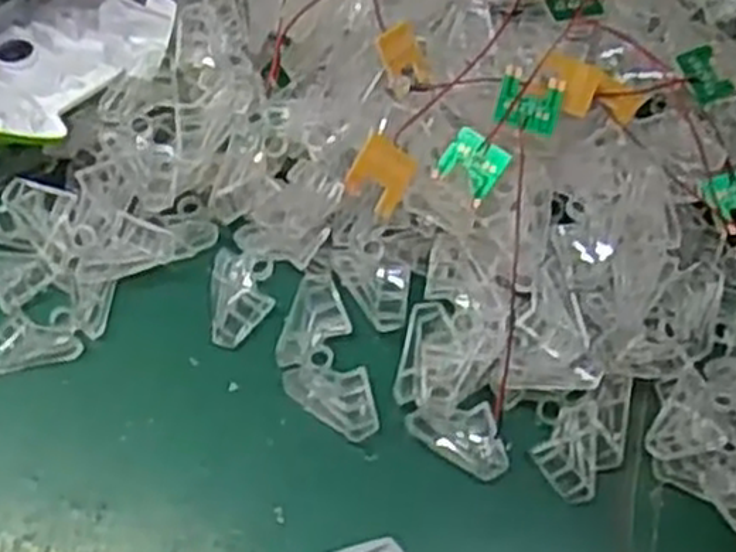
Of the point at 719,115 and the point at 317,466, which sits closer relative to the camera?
the point at 317,466

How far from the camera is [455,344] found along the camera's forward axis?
385mm

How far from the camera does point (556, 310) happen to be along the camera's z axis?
389mm

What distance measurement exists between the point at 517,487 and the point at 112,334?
0.544ft

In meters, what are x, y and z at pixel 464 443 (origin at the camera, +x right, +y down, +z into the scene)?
(0.036, 0.062, 0.380)

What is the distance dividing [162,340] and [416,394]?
10.1cm

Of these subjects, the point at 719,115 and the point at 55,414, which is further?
the point at 719,115

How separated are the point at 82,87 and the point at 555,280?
201mm

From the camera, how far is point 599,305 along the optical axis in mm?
388

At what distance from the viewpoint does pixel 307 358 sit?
15.37 inches

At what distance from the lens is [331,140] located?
39.9cm

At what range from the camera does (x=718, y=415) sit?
381mm

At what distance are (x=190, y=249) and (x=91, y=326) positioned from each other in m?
0.049

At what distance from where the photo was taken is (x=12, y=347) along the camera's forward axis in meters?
0.388

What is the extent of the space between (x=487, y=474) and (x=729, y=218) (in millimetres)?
147

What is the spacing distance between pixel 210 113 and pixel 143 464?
0.139m

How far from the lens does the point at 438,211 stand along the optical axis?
0.392m

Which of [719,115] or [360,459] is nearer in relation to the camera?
[360,459]

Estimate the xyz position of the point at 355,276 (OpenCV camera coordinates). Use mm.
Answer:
(-5, 0, 404)

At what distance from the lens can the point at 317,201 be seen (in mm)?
396

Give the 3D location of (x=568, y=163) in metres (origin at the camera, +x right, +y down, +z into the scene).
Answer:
(0.078, -0.044, 0.401)
